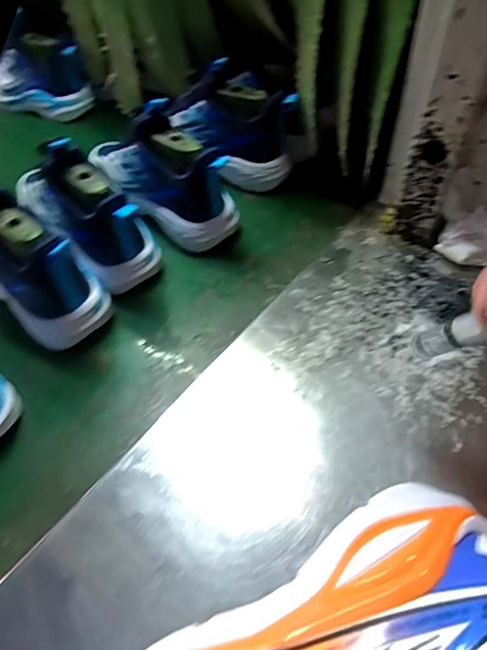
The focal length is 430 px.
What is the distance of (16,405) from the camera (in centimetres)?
37.1

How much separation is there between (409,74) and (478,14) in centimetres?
8.4

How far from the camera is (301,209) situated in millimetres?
528

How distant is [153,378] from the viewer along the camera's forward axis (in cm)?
38.3

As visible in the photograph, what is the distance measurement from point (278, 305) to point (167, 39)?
37.3cm

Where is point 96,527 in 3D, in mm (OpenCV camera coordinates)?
(-94, 131, 279)

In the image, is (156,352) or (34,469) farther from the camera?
(156,352)

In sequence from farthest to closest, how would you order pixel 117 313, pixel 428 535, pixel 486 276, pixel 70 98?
1. pixel 70 98
2. pixel 117 313
3. pixel 486 276
4. pixel 428 535

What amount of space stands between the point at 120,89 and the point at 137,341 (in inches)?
15.62

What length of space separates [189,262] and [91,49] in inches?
15.04

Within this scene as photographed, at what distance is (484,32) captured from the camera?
0.294m

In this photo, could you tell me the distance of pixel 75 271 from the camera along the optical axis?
15.09 inches

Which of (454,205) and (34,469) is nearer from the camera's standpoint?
(34,469)

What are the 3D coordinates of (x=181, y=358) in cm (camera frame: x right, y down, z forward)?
(-5.7, 3.0, 39.5)

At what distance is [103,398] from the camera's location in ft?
1.232

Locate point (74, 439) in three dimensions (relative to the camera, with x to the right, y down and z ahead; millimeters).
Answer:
(-138, 93, 353)

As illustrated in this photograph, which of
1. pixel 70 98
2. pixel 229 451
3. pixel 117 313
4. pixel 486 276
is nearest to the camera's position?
pixel 486 276

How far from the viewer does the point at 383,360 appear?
347 millimetres

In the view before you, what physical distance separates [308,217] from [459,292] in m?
0.197

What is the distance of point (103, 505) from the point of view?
0.288 metres

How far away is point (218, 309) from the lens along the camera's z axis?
0.431 meters

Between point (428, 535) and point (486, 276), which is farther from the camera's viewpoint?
point (486, 276)

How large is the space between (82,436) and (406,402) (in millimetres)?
258
